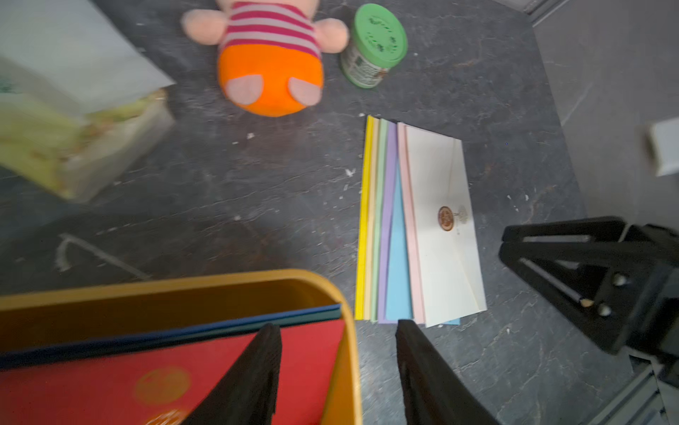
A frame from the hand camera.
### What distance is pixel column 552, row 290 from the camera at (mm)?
about 171 mm

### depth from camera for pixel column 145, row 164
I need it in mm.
about 200 mm

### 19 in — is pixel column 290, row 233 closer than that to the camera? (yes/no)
yes

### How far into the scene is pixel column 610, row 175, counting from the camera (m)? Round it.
about 0.48 m

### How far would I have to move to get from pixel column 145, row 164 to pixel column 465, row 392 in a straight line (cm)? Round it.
about 25 cm

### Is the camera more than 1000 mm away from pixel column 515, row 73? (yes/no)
no

